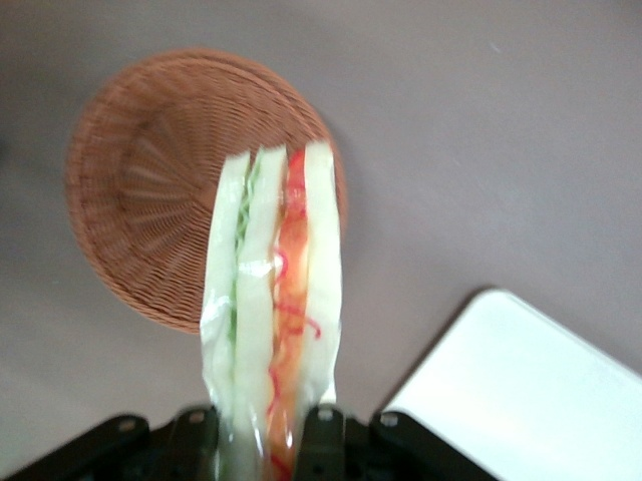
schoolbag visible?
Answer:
No
Locate the tray and estimate the distance from the camera (m). (Use "None" if it's out of view.)
Answer:
[541, 401], 0.50 m
Calculate the distance from the spot at pixel [303, 75] to the spot at pixel [278, 141]. Round it.
Answer:
Roughly 0.07 m
